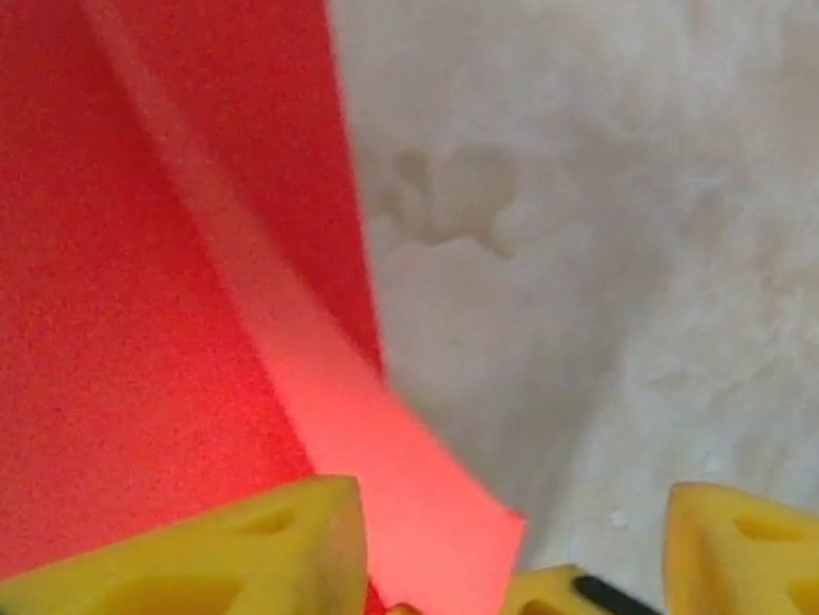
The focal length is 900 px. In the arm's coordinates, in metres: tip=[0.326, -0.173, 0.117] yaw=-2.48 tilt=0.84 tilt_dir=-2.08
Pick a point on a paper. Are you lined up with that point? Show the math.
Paper: pixel (48, 214)
Spot straight below the gripper: (119, 318)
Gap right in the image ≈ -0.010 m
Gap up in the image ≈ 0.021 m
Image right, in the arm's axes = (cos(yaw), sin(yaw)) = (cos(-2.48), sin(-2.48)) = (-0.789, -0.614)
Image up, in the arm's axes = (-sin(yaw), cos(yaw)) = (0.614, -0.789)
Move = gap right · image right + gap up · image up = -0.010 · (-0.789, -0.614) + 0.021 · (0.614, -0.789) = (0.021, -0.010) m
New position = tip + move = (0.326, -0.173) + (0.021, -0.010) = (0.347, -0.183) m
Length of the move = √(0.021² + (-0.010)²) = 0.023 m
Lined up (within 0.02 m)? 0.023 ≥ 0.02, so no
